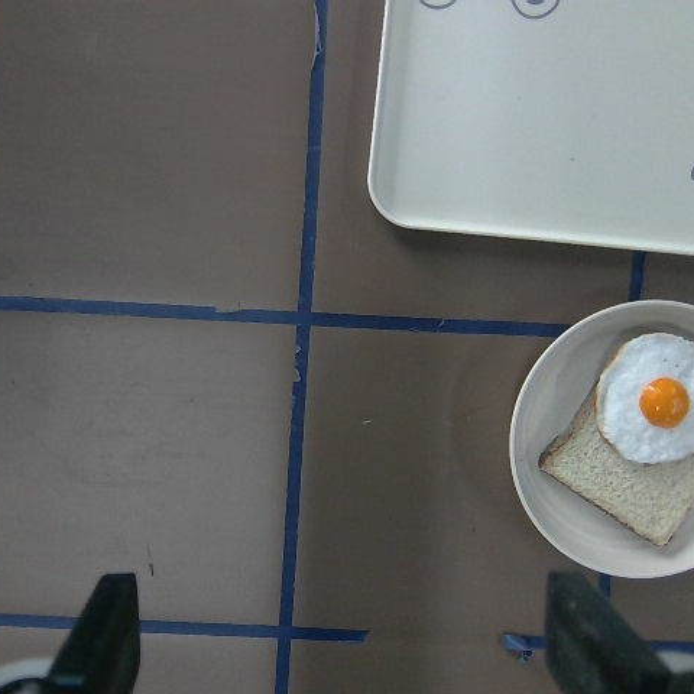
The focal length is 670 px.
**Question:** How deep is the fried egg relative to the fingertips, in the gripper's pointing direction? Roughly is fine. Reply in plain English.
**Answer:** Close to 0.30 m.

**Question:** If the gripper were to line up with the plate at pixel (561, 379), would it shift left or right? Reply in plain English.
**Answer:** Right.

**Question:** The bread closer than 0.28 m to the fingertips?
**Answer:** No.

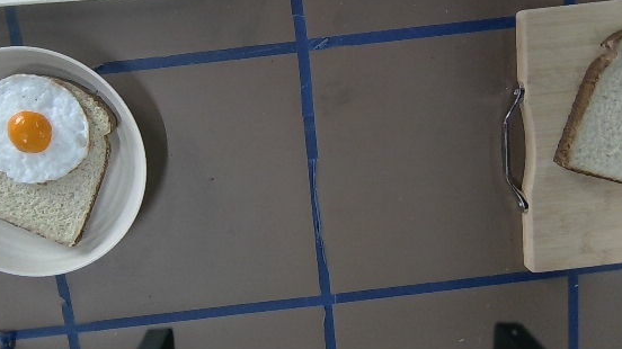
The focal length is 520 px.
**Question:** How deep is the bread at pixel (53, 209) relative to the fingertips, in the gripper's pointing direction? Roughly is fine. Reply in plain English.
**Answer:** Close to 0.30 m.

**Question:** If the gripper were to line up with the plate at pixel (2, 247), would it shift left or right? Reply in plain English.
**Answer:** Left.

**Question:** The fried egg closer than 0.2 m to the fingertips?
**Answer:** No.

